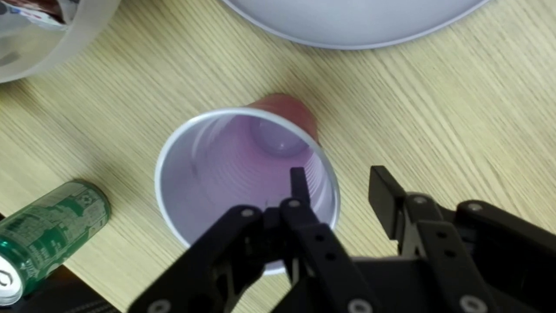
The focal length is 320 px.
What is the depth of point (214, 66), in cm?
25.2
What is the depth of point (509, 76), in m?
0.220
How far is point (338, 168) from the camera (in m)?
0.265
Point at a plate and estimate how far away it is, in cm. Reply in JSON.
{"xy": [332, 24], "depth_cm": 22.3}
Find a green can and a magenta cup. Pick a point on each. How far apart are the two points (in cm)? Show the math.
Green can: pixel (51, 227), depth ≈ 25.2 cm
Magenta cup: pixel (230, 153), depth ≈ 21.0 cm
Gap in the image plane ≈ 15.9 cm
Depth gap = 25.2 − 21.0 = 4.2 cm
Straight-line distance = √(gap in the image plane² + depth gap²) = √(15.9² + 4.2²) = 16.4 cm
